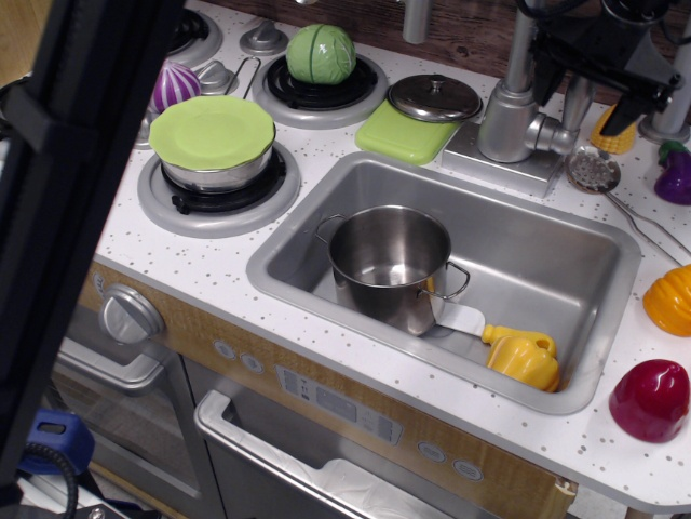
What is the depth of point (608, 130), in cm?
47.8
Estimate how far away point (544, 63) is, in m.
0.46
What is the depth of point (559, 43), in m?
0.45
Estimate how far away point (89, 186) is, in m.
0.16
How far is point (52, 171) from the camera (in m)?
0.15
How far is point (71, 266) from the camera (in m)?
0.17
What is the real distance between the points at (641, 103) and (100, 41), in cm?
39.2
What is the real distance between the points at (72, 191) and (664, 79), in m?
0.40
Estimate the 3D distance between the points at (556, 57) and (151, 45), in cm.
37.1
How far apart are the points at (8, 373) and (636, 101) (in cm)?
41.3
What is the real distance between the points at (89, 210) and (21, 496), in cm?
9.4
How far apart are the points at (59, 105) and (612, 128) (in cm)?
41.9
